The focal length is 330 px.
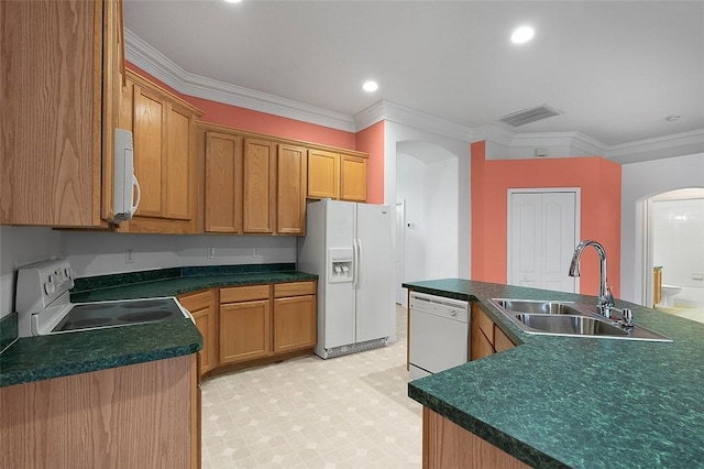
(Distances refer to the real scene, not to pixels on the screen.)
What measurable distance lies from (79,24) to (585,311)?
2.63 m

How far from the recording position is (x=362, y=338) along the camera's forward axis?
12.3ft

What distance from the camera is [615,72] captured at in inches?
128

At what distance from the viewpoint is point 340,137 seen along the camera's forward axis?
4.46 meters

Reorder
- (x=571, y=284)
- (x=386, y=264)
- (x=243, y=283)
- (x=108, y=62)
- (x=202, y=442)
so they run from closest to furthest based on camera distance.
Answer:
(x=108, y=62) → (x=202, y=442) → (x=243, y=283) → (x=386, y=264) → (x=571, y=284)

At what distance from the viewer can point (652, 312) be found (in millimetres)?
1895

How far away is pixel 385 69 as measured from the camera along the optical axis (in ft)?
10.7

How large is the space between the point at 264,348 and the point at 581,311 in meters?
2.67

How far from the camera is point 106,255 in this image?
274 centimetres

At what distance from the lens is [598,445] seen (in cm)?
65

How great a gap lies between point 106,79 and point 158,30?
2.00 metres

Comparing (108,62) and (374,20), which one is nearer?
(108,62)

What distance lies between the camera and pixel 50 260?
1823 mm

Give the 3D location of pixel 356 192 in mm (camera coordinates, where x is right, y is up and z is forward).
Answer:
(61, 525, 4148)

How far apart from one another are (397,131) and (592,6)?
2.16 meters

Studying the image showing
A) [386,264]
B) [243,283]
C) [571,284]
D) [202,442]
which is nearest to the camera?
[202,442]

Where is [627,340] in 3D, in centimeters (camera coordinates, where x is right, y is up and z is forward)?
(114, -44, 139)

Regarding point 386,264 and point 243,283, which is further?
point 386,264

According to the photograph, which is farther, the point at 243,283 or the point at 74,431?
the point at 243,283

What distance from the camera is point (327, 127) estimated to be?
4.35m

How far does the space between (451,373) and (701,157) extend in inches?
227

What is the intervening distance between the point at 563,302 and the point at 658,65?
2.71m

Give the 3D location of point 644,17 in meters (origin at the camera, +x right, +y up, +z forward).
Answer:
(2.16, 1.61, 2.48)
